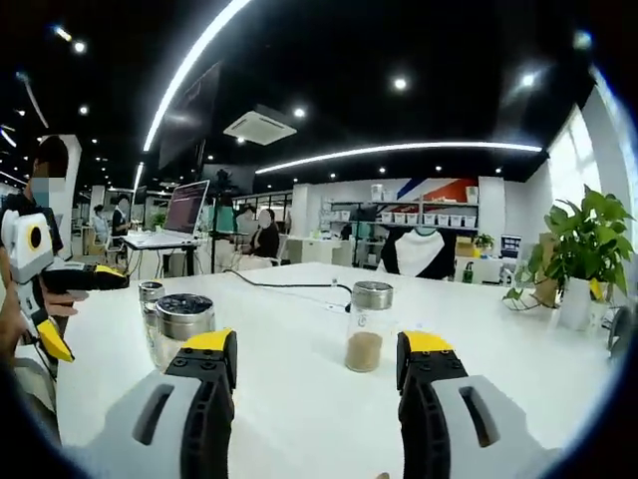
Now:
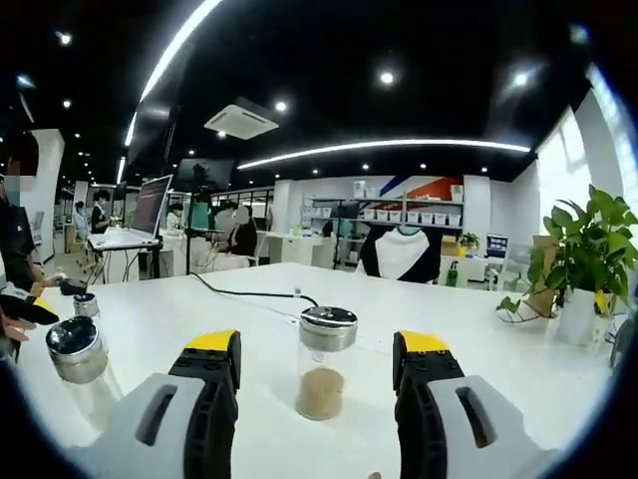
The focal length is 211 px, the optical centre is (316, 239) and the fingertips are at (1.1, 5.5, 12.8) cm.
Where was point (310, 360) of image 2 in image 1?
[355, 326]
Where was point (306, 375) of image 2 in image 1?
[353, 337]
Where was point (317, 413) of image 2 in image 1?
[363, 366]
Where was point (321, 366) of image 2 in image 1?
[365, 330]
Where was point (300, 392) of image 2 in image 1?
[349, 351]
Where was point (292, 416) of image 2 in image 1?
[342, 372]
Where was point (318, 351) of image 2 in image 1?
[362, 316]
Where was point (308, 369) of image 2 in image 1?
[354, 333]
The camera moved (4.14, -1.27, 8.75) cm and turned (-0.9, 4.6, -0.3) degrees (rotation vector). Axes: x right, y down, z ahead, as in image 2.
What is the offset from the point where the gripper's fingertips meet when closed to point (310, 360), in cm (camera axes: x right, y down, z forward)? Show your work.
Same point in image 1: (355, 326)
Lens distortion: too large to triangulate
Depth by eye ≈ 17.1 cm
Right of the camera ≈ -0.6 cm
Down from the camera ≈ 11.2 cm
From the fingertips = (right, down, depth) - fingertips = (-0.6, 11.2, 17.1) - (1.1, 5.5, 12.8) = (-1.7, 5.7, 4.3) cm
If I closed now, would that point be between the fingertips? no
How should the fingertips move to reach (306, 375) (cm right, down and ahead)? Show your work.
Same point in image 1: (353, 337)
Lens distortion: too large to triangulate
Depth by eye ≈ 17.5 cm
Right of the camera ≈ -1.0 cm
Down from the camera ≈ 13.4 cm
From the fingertips = (right, down, depth) - fingertips = (-1.0, 13.4, 17.5) - (1.1, 5.5, 12.8) = (-2.1, 7.9, 4.7) cm
If I closed now, would that point be between the fingertips? no
